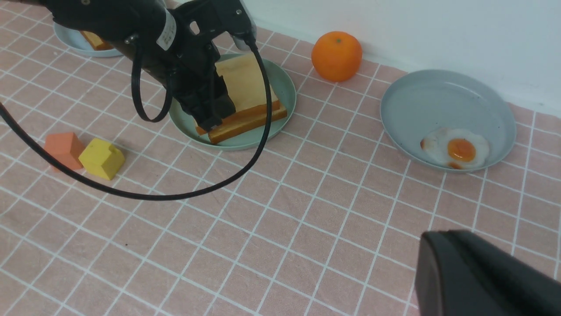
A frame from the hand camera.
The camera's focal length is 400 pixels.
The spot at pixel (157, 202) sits 503 millimetres from the camera.
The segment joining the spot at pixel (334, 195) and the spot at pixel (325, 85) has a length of 200 millimetres.
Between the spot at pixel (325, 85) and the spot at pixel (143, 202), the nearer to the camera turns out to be the spot at pixel (143, 202).
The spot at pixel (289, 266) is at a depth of 456 millimetres.
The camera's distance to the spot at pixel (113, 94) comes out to 610 millimetres.
